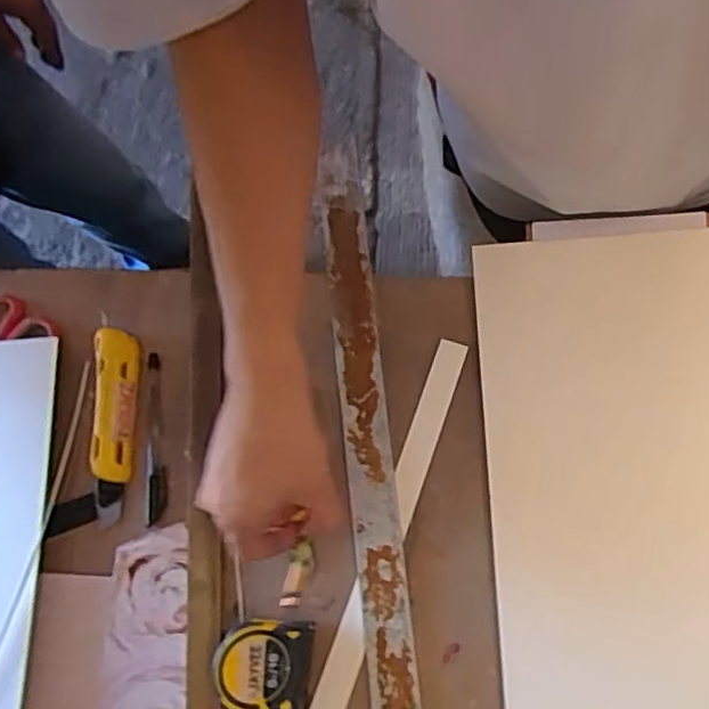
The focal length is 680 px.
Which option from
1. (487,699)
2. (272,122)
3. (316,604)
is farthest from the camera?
(316,604)

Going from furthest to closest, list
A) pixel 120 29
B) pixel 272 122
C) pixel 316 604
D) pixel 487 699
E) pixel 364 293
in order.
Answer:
pixel 364 293, pixel 316 604, pixel 487 699, pixel 272 122, pixel 120 29

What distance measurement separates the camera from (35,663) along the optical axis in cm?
57.6

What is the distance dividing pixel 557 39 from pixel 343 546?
396mm

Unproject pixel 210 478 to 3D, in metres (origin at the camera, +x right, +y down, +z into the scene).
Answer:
(-0.083, 0.081, 0.461)

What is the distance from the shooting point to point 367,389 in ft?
1.906

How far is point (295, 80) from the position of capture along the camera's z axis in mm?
432

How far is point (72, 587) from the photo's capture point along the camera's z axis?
599mm

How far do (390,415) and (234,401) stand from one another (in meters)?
0.158

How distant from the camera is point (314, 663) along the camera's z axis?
53.5 centimetres

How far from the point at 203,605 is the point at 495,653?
0.232 m

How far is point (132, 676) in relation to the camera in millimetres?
558

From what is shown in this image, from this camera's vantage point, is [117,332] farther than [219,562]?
Yes

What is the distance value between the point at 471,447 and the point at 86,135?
78.7 centimetres

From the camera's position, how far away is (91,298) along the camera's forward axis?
0.670 metres

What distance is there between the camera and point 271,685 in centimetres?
50.5

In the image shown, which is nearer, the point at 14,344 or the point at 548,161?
the point at 548,161

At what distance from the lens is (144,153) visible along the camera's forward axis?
1678 mm

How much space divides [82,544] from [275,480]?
0.813ft

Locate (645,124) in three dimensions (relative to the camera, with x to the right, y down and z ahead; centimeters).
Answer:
(18.7, -14.5, 40.5)

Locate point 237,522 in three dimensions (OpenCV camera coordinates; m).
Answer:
(-0.066, 0.108, 0.449)

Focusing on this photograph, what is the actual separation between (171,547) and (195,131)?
33.0 cm
